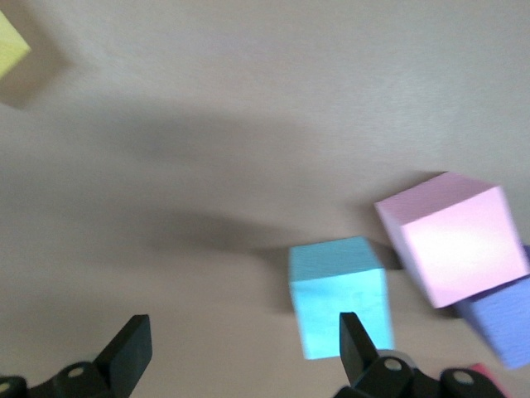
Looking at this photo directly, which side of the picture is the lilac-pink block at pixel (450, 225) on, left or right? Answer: right
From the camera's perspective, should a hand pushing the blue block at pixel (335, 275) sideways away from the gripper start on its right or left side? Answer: left
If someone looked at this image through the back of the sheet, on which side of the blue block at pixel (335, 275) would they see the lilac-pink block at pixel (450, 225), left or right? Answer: left
